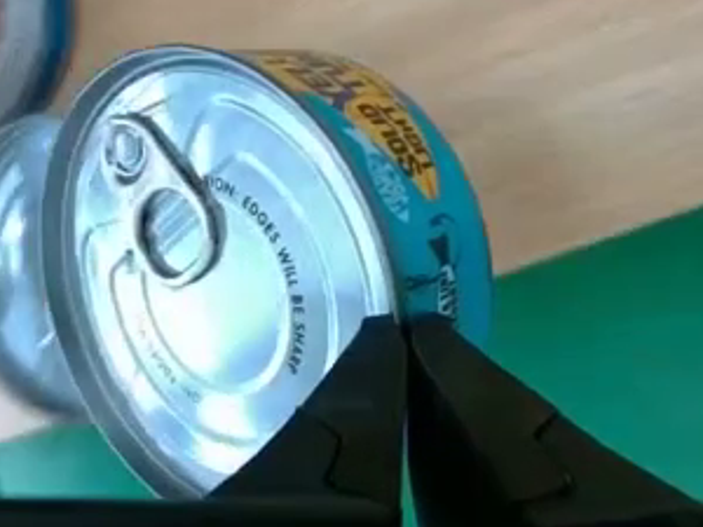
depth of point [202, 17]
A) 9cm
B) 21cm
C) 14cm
B

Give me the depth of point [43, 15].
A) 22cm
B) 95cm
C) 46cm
A

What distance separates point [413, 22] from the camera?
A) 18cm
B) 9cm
A

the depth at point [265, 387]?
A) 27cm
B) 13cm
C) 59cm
B

